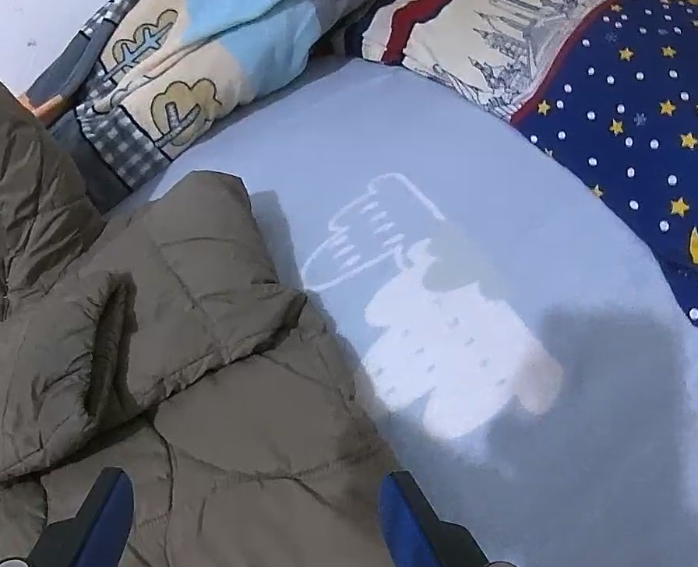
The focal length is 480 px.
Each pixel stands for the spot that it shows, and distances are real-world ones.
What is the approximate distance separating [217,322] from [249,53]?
36.5 centimetres

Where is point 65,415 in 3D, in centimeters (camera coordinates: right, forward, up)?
(-14.2, 20.5, -6.5)

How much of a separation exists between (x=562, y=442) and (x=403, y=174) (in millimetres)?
254

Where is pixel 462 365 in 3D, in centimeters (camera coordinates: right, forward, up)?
(6.5, 26.2, -4.4)

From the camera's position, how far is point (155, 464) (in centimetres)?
22.8

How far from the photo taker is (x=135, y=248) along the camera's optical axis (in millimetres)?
324

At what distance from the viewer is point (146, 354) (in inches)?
10.18

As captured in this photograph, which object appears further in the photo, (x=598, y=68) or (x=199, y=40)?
(x=199, y=40)

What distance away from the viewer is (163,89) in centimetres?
48.0

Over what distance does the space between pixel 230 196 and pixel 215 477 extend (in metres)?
0.208

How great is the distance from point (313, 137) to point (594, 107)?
10.92 inches

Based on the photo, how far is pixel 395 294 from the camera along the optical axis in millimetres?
308

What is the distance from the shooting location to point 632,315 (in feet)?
0.862

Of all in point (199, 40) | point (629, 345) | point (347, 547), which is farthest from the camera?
point (199, 40)

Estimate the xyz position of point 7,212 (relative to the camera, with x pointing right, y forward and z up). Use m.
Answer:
(-0.309, 0.360, 0.078)

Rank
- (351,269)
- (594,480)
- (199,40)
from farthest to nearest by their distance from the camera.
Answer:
(199,40) → (351,269) → (594,480)

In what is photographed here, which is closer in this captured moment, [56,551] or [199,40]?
[56,551]

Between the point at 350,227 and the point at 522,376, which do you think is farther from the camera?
the point at 350,227

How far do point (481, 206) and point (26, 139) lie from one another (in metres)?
0.383

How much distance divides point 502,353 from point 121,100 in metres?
0.483

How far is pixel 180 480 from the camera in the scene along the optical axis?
0.218 m

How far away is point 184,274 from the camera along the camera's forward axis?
0.292 metres

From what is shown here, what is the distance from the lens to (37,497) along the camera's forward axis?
8.86 inches
